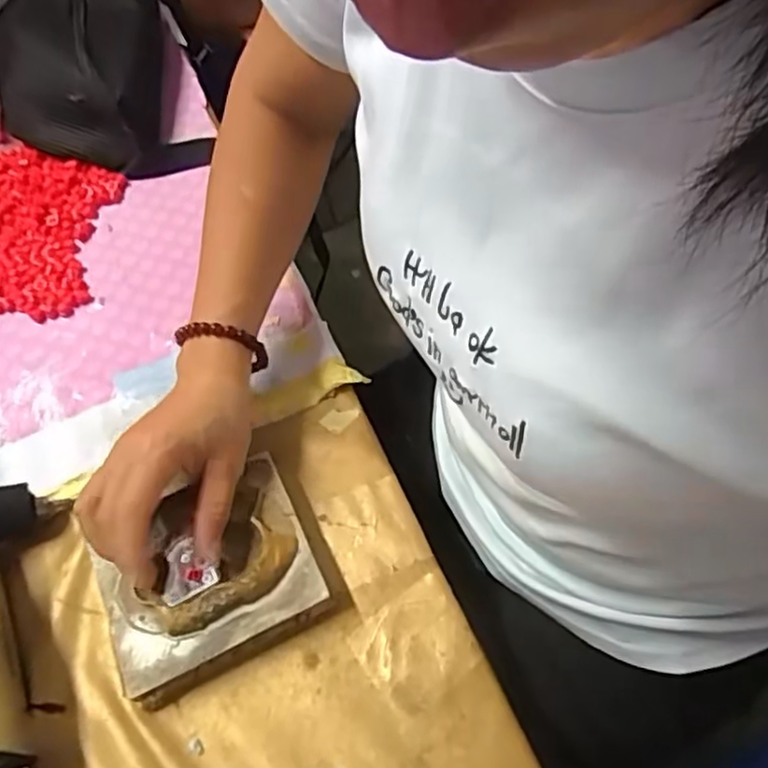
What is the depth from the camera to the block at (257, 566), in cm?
40.3
